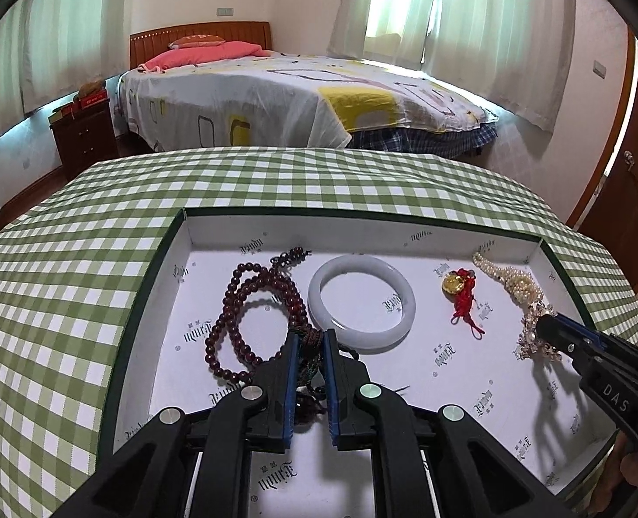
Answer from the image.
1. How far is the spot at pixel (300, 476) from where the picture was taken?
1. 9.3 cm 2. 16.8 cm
1. 9.3 cm
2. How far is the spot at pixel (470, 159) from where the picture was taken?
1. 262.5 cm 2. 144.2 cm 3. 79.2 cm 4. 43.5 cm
2. 144.2 cm
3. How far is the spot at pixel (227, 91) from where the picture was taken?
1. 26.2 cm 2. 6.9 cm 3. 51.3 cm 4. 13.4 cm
3. 51.3 cm
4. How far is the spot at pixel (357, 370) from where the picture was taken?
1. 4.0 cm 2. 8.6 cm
2. 8.6 cm
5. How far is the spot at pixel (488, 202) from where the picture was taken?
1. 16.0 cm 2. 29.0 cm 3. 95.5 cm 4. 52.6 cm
2. 29.0 cm
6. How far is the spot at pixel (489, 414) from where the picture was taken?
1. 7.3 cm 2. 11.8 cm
2. 11.8 cm
